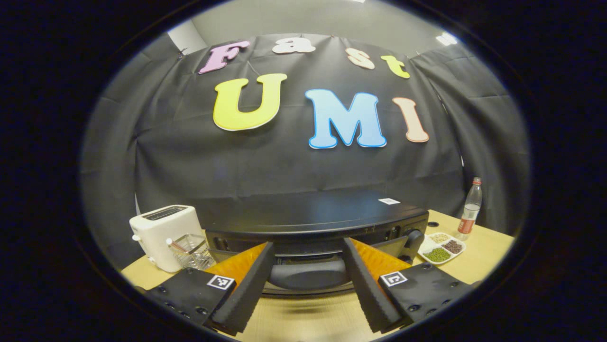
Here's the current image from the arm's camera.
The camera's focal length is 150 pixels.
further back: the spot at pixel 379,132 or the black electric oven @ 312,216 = the spot at pixel 379,132
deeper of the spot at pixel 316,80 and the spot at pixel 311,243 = the spot at pixel 316,80
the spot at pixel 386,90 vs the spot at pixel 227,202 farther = the spot at pixel 386,90
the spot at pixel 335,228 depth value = 180 millimeters
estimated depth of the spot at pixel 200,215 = 528 millimeters
